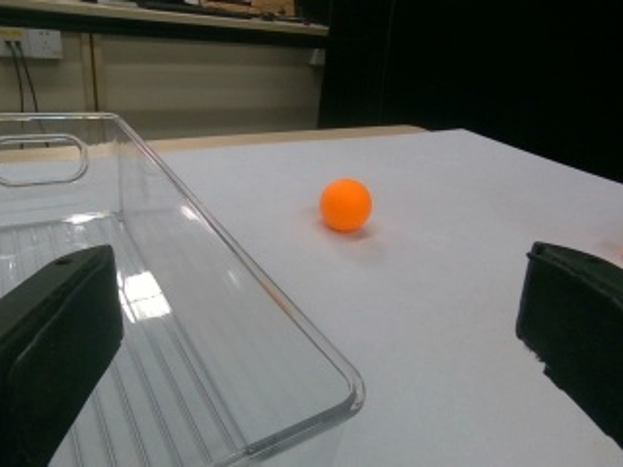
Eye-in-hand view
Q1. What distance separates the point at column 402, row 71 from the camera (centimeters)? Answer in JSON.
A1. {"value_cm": 134.6}

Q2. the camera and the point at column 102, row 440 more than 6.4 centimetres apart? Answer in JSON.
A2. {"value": true}

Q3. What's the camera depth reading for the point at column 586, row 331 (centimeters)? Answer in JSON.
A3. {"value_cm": 7.2}

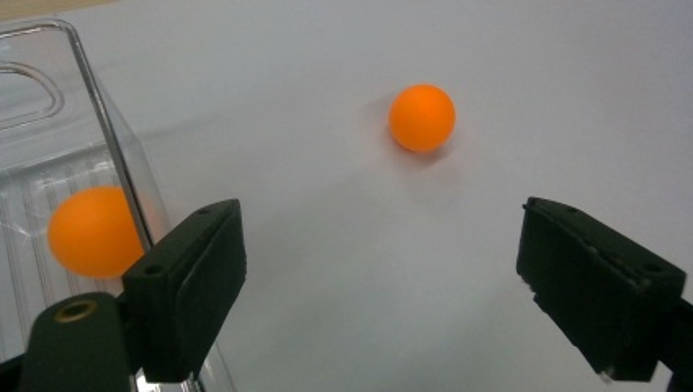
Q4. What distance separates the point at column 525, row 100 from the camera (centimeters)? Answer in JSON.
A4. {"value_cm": 26.4}

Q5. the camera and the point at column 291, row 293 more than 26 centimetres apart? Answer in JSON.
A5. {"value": false}

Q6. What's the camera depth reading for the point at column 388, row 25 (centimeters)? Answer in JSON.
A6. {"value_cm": 28.1}

